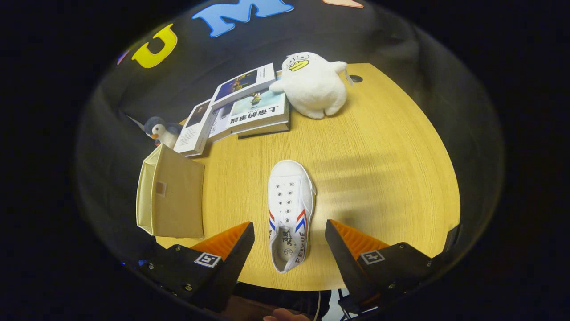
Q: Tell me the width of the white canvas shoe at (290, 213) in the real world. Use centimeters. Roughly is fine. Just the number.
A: 7
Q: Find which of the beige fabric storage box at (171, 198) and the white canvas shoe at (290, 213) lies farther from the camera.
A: beige fabric storage box
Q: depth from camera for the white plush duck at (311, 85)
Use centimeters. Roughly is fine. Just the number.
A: 26
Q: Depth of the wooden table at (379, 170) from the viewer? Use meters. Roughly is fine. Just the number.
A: 0.26
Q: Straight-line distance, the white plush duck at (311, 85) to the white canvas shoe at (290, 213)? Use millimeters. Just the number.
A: 292
